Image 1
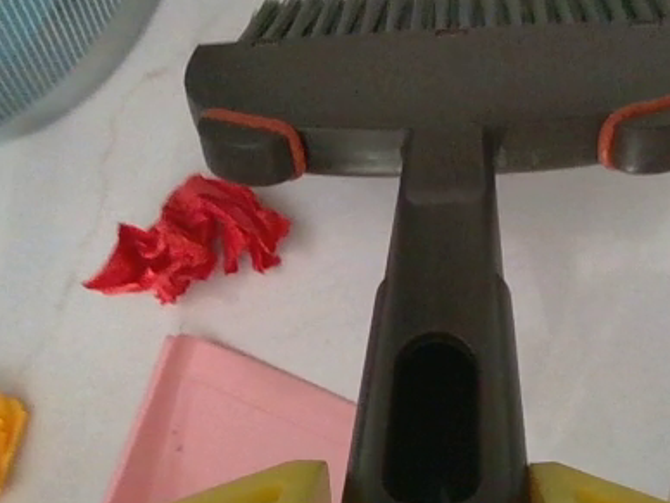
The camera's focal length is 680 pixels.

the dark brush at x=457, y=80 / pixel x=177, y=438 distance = 191 millimetres
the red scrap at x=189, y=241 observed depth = 256 millimetres
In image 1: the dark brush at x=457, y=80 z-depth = 162 millimetres
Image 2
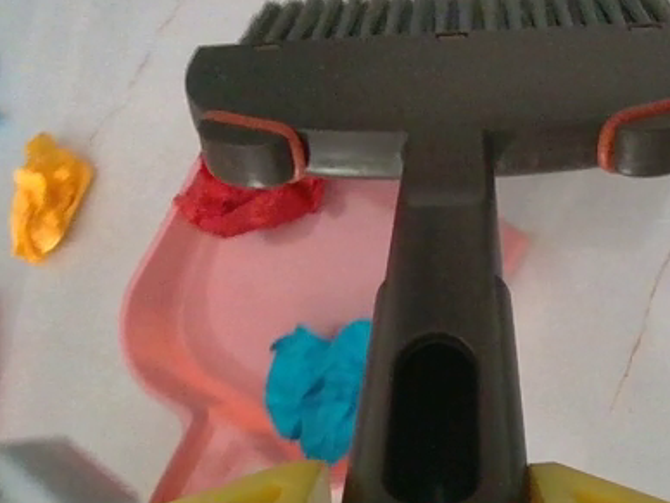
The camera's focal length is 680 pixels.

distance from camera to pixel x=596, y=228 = 252 millimetres
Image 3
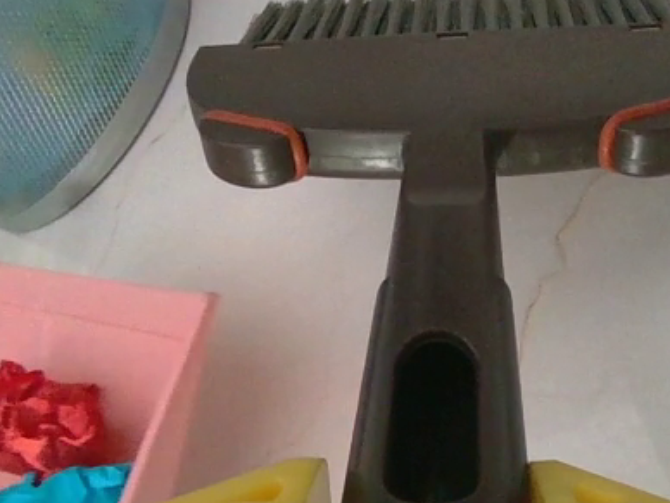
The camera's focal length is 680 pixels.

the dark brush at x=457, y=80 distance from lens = 160 millimetres
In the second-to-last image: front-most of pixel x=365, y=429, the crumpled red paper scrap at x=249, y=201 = pixel x=365, y=429
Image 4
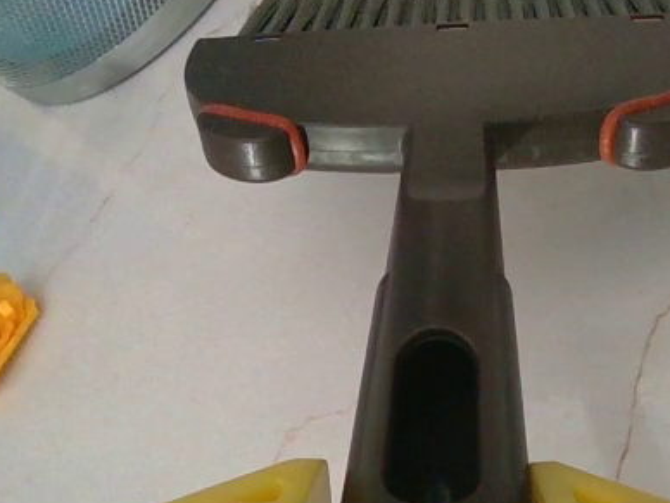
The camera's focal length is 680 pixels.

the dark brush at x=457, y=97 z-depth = 154 millimetres
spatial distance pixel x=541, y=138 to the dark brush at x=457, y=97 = 22 millimetres
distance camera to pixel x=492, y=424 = 88 millimetres
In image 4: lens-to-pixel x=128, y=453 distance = 260 millimetres
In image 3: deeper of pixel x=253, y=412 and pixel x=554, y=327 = pixel x=253, y=412
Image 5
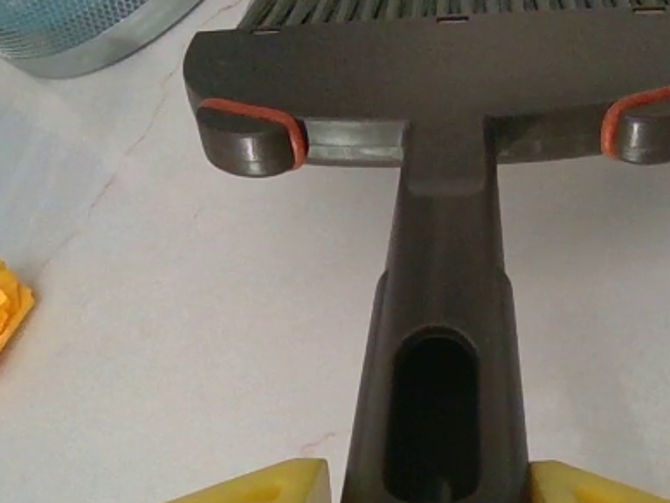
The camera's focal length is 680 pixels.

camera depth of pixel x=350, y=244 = 232 millimetres
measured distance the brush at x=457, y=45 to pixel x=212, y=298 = 132 millimetres
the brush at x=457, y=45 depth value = 173 millimetres
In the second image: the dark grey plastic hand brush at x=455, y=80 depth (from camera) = 160 millimetres
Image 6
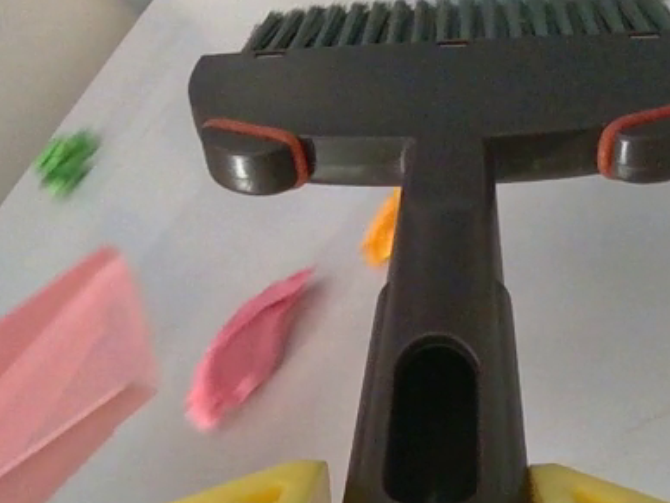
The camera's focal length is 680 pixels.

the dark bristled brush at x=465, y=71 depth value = 165 millimetres
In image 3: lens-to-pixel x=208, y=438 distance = 278 millimetres
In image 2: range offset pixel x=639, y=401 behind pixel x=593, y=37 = 79 millimetres
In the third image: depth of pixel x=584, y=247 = 206 millimetres
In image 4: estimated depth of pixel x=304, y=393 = 228 millimetres
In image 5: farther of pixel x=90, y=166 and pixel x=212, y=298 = pixel x=90, y=166
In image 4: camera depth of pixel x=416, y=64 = 168 millimetres
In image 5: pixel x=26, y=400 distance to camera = 285 millimetres
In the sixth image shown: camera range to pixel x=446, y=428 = 94 millimetres
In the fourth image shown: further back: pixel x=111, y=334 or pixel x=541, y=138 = pixel x=111, y=334
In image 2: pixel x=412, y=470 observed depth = 87 millimetres
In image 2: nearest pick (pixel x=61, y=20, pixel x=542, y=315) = pixel x=542, y=315
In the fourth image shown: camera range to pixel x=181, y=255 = 288 millimetres
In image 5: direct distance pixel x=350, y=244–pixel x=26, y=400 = 151 millimetres
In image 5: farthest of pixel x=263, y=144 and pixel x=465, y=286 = pixel x=263, y=144
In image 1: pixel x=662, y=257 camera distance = 213 millimetres
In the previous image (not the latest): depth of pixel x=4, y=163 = 365 millimetres
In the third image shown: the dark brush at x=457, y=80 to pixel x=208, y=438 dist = 183 millimetres
